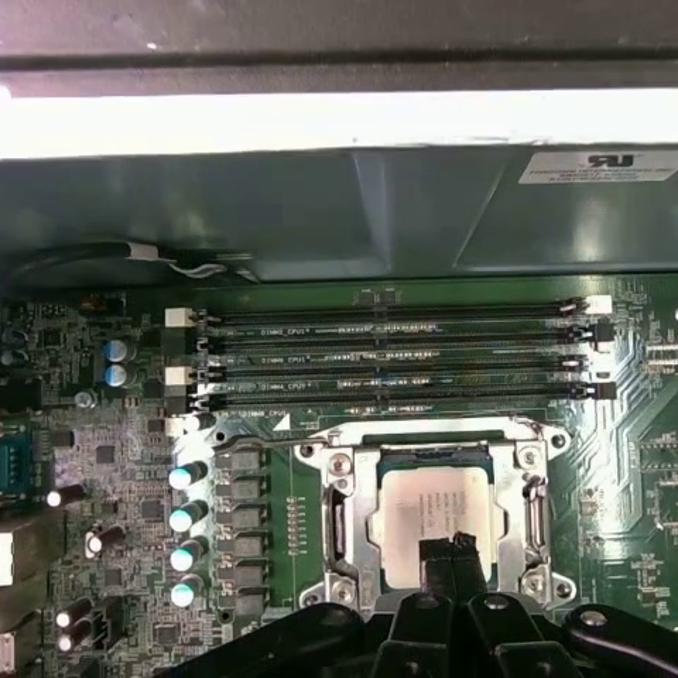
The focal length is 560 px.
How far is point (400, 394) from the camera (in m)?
0.21
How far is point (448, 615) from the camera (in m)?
0.10
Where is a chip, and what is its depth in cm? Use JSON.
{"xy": [438, 502], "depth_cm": 20.1}
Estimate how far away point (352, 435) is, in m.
0.21
